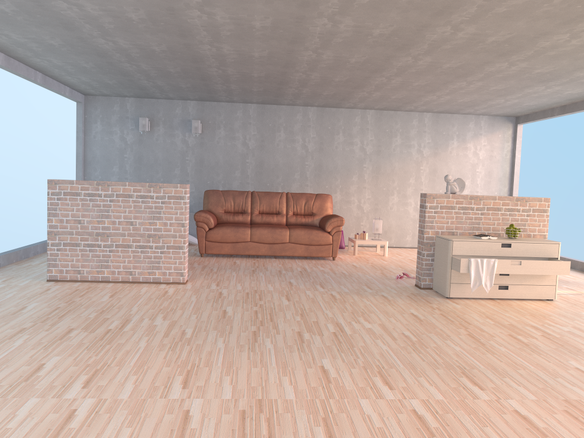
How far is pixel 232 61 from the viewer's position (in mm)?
5791

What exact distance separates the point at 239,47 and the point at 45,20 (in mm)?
1780

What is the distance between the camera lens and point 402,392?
9.05 feet

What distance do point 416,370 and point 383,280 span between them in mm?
2955

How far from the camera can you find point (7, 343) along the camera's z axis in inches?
130

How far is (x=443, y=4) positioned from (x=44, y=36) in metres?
3.81

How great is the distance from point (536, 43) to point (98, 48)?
439 cm

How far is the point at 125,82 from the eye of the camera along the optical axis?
735cm

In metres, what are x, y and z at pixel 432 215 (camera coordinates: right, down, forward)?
(1.53, -0.04, 5.51)

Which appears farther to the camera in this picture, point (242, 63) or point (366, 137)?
point (366, 137)

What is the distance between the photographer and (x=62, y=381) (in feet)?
8.96

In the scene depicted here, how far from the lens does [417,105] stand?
8395 mm

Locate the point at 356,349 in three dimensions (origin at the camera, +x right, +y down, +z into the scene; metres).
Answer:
(0.44, 0.89, 3.44)

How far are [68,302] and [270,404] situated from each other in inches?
104

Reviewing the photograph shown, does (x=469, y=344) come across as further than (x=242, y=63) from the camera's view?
No

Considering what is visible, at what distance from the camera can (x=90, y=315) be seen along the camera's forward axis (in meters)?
4.03

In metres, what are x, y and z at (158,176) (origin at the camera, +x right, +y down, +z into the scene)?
(-2.34, -0.74, 8.83)

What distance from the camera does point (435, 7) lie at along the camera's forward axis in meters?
3.81

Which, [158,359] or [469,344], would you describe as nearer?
[158,359]

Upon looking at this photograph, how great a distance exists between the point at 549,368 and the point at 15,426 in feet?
9.90

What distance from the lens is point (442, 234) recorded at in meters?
5.54

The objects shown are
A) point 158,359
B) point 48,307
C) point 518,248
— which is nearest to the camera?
point 158,359

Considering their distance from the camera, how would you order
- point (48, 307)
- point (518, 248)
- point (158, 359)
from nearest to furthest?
point (158, 359), point (48, 307), point (518, 248)
